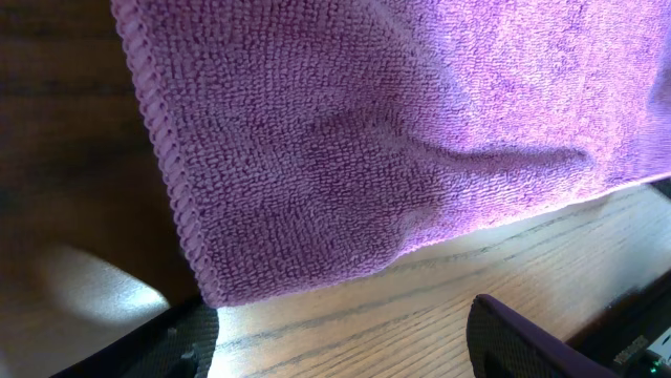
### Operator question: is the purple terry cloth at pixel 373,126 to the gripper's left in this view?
no

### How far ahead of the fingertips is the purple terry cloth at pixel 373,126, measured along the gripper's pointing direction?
Depth-wise, along the approach, the purple terry cloth at pixel 373,126 lies in front of the fingers by 28 millimetres.

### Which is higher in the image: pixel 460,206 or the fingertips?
In the image, pixel 460,206 appears higher than the fingertips.

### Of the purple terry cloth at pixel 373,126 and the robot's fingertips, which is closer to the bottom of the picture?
The robot's fingertips are closer to the bottom edge than the purple terry cloth at pixel 373,126.

